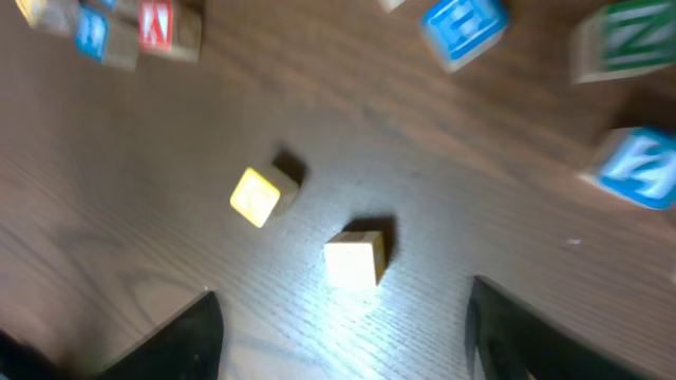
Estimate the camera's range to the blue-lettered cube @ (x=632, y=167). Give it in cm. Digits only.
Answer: 15.7
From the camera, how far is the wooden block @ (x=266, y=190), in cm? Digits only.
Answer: 22.5
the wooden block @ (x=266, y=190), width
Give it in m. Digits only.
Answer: 0.035
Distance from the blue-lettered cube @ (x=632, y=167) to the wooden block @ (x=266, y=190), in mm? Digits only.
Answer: 195
